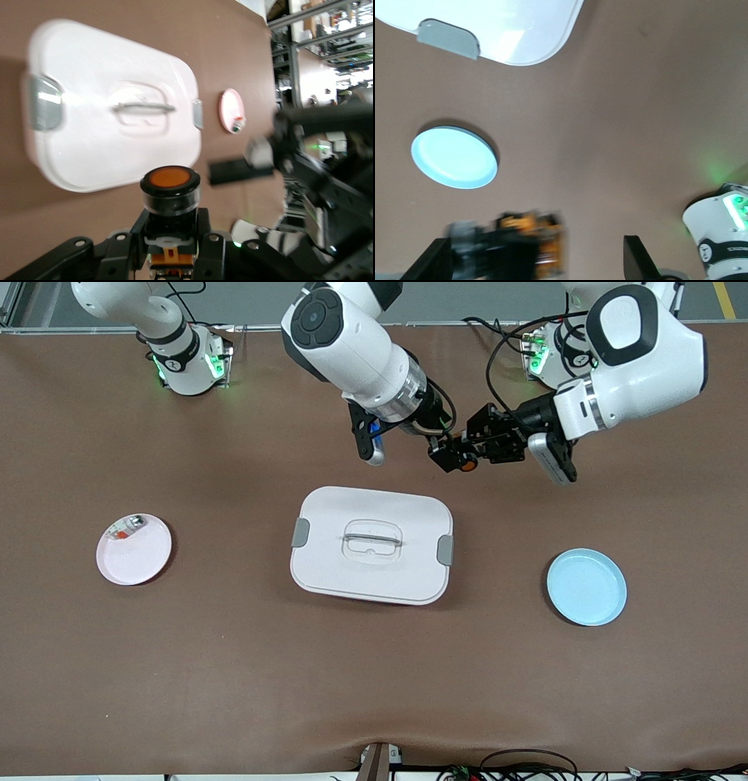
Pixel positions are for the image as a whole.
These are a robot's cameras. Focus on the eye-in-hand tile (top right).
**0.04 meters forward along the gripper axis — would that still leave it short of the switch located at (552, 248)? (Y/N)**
N

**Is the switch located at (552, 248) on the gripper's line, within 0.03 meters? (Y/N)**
Y

